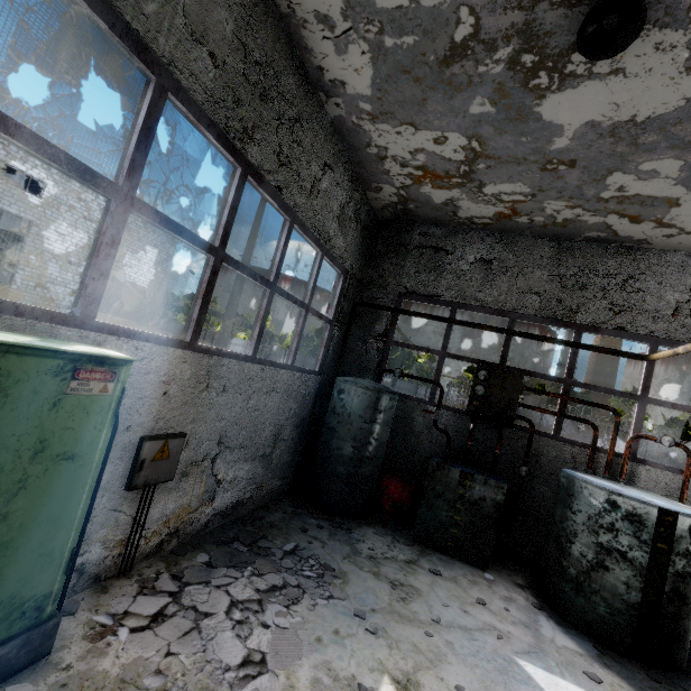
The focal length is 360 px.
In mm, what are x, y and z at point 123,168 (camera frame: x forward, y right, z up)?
(3198, -1964, 1569)

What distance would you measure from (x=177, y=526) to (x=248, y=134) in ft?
16.8

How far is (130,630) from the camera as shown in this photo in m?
3.35

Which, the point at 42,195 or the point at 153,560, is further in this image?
the point at 42,195

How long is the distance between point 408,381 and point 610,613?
39.7 metres

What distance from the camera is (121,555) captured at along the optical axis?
403 centimetres

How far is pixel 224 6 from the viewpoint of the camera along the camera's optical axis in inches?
145

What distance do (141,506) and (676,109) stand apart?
25.8 feet

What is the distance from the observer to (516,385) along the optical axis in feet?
24.1

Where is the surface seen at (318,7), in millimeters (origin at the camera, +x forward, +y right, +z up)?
(4239, -322, 3995)

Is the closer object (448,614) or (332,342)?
(448,614)

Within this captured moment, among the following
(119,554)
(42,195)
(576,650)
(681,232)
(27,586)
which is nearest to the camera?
(27,586)

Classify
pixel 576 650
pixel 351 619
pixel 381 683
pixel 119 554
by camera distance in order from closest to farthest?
pixel 381 683 → pixel 119 554 → pixel 351 619 → pixel 576 650

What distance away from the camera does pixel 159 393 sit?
4014mm

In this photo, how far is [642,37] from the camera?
3642mm

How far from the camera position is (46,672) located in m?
2.80

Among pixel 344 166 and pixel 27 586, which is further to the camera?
pixel 344 166

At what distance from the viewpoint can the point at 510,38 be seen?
4.00m

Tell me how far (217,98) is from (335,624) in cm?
602

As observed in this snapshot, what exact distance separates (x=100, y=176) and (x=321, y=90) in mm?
3917

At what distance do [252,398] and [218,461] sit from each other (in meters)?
1.05

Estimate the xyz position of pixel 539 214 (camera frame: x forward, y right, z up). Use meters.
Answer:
(7.22, 3.91, 2.64)

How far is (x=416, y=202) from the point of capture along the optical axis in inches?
315
